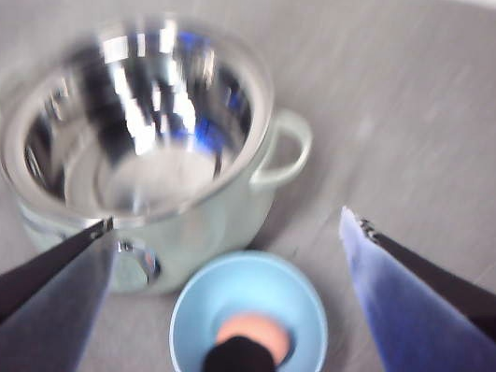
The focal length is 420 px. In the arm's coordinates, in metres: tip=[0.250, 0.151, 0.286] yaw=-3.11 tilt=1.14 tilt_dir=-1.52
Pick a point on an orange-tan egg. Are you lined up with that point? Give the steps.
Orange-tan egg: pixel (253, 331)
Spot straight below the gripper: below the picture
Error right in the picture ≈ 0.011 m
Error up in the picture ≈ 0.055 m
Picture right, in the arm's axes = (cos(yaw), sin(yaw)) = (cos(-3.11), sin(-3.11)) = (-1.000, -0.032)
Picture up, in the arm's axes = (-sin(yaw), cos(yaw)) = (0.032, -1.000)
Move = error right × picture right + error up × picture up = 0.011 × (-1.000, -0.032) + 0.055 × (0.032, -1.000) = (-0.009, -0.055) m
Goal = tip + move = (0.250, 0.151) + (-0.009, -0.055) = (0.241, 0.096) m
Length of the move = √((-0.009)² + (-0.055)²) = 0.056 m
Lined up (within 0.02 m)? 0.056 ≥ 0.02, so no
